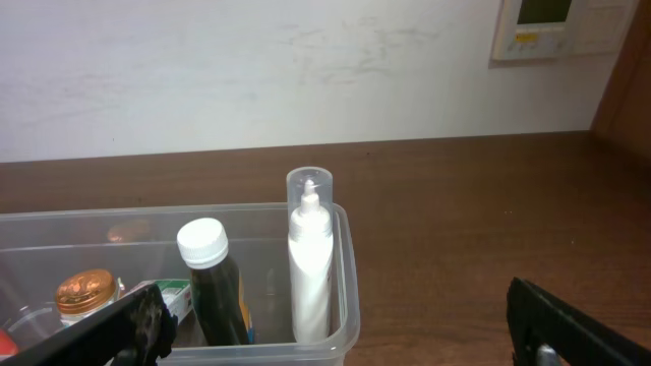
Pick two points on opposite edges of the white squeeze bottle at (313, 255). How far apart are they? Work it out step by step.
Actual size ≈ 2.8 cm
Opposite edges: (289, 255), (332, 255)
Size in the image = 332 − 289 = 43 px
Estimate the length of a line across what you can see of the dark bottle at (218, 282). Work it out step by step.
Actual size ≈ 3.1 cm
Opposite edges: (191, 289), (240, 277)
Size in the image = √((240 − 191)² + (289 − 277)²) = 50 px
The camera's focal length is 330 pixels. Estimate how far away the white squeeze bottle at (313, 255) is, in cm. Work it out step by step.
Depth = focal length × actual size / size in the image = 330 × 2.8 / 43 = 21.5 cm
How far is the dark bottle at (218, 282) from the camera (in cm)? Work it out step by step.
Depth = focal length × actual size / size in the image = 330 × 3.1 / 50 = 20.5 cm
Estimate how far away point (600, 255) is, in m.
0.342
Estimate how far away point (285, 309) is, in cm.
29.7
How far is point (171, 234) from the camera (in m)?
0.273
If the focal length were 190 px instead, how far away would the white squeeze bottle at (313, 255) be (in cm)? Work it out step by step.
Depth = focal length × actual size / size in the image = 190 × 2.8 / 43 = 12.4 cm
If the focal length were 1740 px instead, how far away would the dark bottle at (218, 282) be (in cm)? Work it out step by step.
Depth = focal length × actual size / size in the image = 1740 × 3.1 / 50 = 107.9 cm
